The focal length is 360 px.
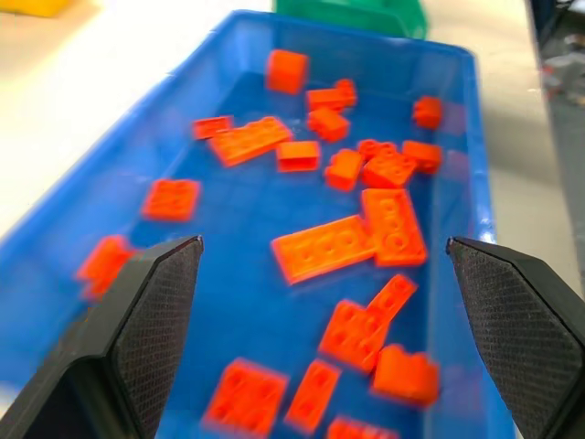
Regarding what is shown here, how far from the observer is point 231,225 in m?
0.245

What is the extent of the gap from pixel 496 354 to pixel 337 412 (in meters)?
0.121

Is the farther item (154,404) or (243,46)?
(243,46)

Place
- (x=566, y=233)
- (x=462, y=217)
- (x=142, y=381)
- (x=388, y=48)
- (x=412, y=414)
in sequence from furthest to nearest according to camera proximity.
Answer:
1. (x=388, y=48)
2. (x=566, y=233)
3. (x=462, y=217)
4. (x=412, y=414)
5. (x=142, y=381)

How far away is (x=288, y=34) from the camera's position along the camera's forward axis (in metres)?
0.334

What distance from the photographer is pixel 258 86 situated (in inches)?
13.66

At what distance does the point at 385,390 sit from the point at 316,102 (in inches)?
9.36

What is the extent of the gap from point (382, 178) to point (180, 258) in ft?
0.662

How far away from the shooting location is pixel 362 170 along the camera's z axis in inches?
10.98

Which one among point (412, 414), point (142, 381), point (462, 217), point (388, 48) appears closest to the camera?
point (142, 381)

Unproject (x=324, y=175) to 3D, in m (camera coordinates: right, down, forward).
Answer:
(0.024, -0.036, 0.277)

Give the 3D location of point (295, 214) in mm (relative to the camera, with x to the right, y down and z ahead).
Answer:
(2, -6, 253)

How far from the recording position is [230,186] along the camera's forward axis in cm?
26.6

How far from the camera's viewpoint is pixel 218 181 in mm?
268

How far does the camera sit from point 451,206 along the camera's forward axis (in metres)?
0.233

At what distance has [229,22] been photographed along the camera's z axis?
1.057 feet

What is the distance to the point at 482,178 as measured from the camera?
8.35 inches

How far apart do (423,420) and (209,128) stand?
0.245 m

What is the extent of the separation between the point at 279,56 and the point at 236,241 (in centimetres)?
19.3

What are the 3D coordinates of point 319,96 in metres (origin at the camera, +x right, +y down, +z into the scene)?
(0.024, -0.113, 0.322)

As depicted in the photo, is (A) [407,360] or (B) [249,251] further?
(B) [249,251]

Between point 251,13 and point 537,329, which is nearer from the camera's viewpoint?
point 537,329

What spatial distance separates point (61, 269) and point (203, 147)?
0.460 ft
